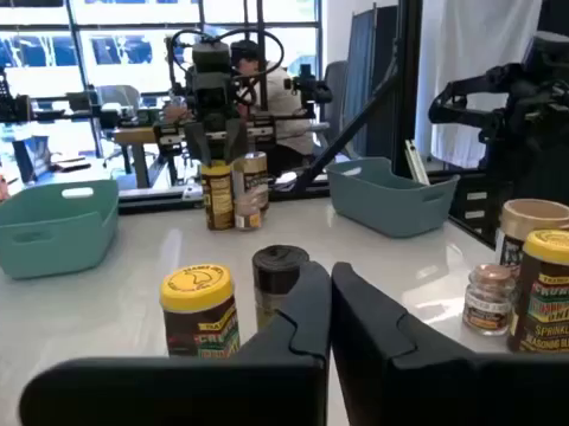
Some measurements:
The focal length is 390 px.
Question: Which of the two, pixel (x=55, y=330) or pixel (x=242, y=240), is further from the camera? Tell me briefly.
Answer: Pixel (x=242, y=240) is more distant.

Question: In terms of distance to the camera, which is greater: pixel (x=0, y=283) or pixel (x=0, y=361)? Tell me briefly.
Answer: Pixel (x=0, y=283), I'd say.

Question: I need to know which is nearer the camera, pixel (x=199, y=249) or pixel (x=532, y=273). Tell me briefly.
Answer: Closer: pixel (x=532, y=273)

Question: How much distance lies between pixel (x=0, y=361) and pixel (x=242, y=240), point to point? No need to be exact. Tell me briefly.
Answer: I get 347 mm.

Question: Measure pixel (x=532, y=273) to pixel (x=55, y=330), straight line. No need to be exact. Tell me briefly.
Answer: About 487 mm.

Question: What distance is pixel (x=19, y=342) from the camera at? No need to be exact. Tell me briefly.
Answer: 406 mm from the camera.

